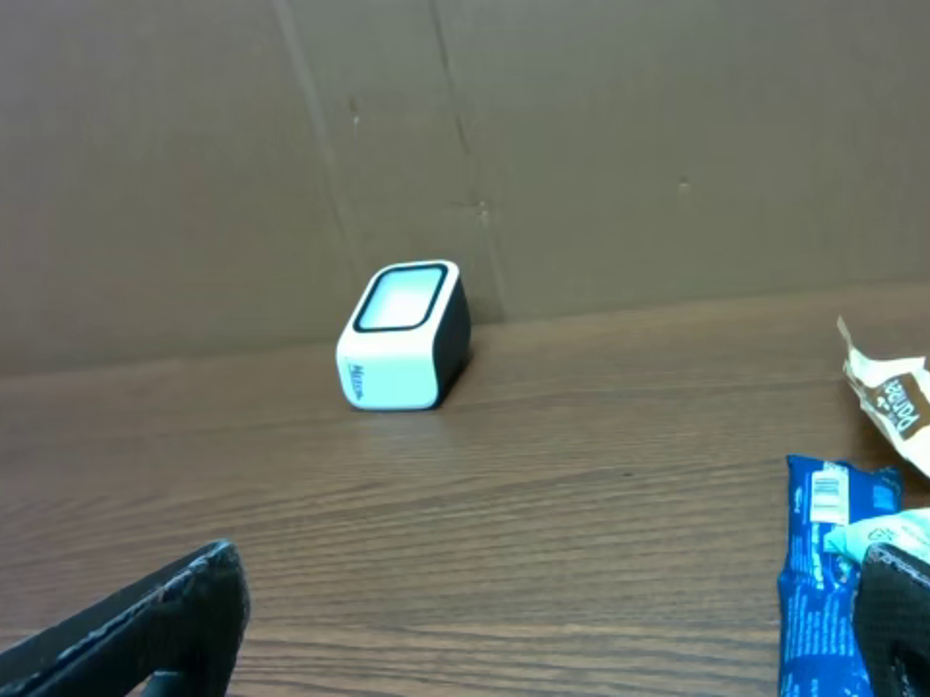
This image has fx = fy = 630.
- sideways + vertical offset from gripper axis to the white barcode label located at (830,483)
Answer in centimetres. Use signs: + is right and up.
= [14.3, -12.5]
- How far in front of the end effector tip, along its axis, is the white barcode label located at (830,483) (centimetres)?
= 19.0
